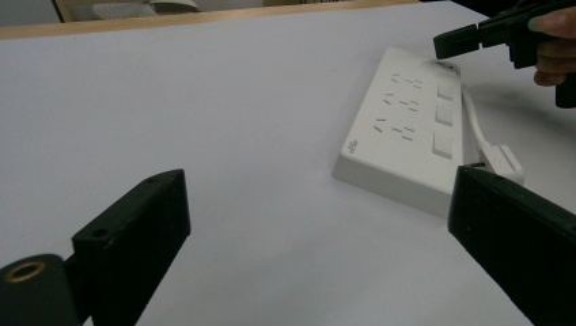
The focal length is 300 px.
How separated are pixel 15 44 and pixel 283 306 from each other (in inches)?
15.05

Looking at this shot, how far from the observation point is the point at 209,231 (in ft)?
0.589

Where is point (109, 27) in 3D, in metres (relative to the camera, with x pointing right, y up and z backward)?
(-0.238, 0.181, -0.390)

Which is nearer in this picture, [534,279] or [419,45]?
[534,279]

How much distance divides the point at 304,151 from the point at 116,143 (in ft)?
0.480

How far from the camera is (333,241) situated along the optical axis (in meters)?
0.183

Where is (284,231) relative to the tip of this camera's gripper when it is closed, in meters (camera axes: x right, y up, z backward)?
(-0.012, -0.035, -0.071)

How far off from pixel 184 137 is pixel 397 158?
16.4 centimetres

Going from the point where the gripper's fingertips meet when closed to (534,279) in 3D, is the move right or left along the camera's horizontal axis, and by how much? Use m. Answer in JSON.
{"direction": "right", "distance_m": 0.048}

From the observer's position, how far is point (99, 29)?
1.246 ft

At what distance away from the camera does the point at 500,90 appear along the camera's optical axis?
0.352m

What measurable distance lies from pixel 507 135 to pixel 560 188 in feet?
0.222

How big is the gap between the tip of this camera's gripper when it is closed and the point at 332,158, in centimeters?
12.6

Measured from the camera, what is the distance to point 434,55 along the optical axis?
40.6cm

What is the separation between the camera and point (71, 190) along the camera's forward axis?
0.191 meters

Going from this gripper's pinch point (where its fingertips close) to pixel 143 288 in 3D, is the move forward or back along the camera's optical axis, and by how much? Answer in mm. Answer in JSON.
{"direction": "back", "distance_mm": 42}

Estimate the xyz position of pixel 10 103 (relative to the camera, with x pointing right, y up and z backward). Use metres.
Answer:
(-0.231, 0.049, -0.244)

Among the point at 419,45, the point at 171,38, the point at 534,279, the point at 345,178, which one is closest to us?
the point at 534,279

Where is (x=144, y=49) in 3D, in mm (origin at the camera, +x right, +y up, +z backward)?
(-163, 129, -332)

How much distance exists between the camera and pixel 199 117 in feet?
0.843

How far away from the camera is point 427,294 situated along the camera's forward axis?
0.539ft

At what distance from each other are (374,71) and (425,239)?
22.8 cm

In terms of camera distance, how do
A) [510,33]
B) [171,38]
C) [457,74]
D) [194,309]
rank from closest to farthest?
[194,309], [510,33], [457,74], [171,38]

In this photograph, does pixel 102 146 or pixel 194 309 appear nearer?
pixel 194 309

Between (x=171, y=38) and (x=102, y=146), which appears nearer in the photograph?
(x=102, y=146)

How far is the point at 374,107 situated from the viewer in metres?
0.253

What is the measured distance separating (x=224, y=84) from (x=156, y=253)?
0.244m
